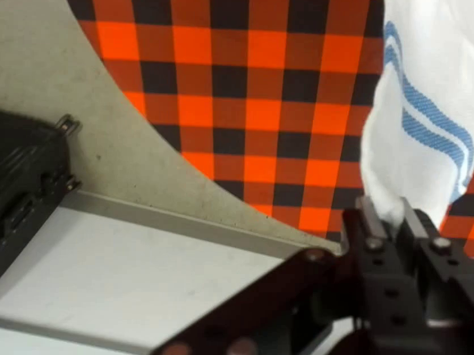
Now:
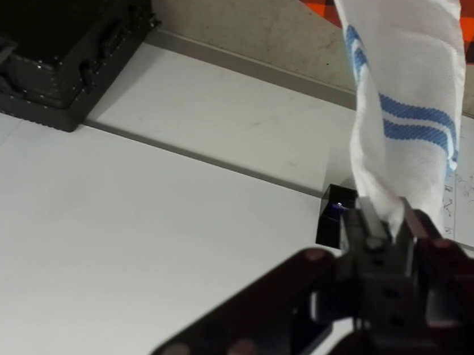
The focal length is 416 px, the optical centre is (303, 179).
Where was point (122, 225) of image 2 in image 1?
out of view
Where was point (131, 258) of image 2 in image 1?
out of view
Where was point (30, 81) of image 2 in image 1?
out of view
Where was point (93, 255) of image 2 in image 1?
out of view
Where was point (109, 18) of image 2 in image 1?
[14, 192]
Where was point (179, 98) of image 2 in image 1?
[98, 271]
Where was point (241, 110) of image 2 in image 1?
[173, 277]
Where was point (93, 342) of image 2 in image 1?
out of view
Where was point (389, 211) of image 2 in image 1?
moved
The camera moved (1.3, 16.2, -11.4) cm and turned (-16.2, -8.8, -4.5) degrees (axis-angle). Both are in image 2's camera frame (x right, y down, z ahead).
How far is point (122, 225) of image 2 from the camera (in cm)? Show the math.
Same point in image 1: out of view, so can't triangulate
Depth by eye ~ 125.0 cm
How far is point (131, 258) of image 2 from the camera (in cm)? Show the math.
Same point in image 1: out of view, so can't triangulate
Depth by eye ~ 120.1 cm
